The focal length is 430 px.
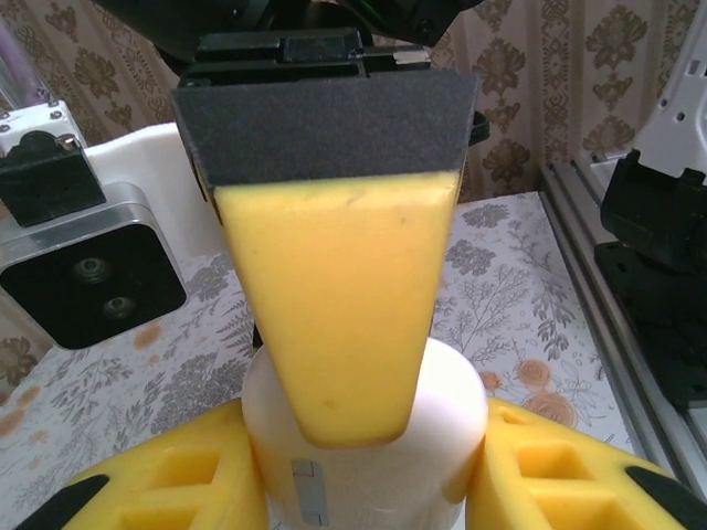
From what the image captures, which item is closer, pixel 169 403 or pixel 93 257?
pixel 93 257

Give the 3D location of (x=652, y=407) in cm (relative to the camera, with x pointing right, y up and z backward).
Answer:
(22.9, -11.0, -33.0)

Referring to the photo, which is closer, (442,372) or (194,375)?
(442,372)

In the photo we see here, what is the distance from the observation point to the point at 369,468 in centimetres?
6.6

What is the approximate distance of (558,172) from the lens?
0.620 metres

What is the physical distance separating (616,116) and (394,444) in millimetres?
668

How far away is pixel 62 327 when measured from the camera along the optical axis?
0.419 feet

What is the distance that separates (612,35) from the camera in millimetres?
526

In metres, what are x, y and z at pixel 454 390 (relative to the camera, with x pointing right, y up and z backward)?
(0.016, -0.020, -0.069)

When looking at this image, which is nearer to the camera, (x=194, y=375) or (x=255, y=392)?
(x=255, y=392)

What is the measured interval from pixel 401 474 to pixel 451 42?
59.3 cm

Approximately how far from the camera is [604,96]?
1.872 feet

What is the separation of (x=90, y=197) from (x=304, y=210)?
10.0 centimetres

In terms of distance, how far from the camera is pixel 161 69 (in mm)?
616

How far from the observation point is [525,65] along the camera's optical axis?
1.832 feet

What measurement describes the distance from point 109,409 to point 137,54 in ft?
1.581

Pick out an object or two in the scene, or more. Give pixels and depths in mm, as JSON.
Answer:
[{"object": "small grey strip", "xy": [310, 491], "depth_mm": 70}]

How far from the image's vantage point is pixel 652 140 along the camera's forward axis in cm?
30.1
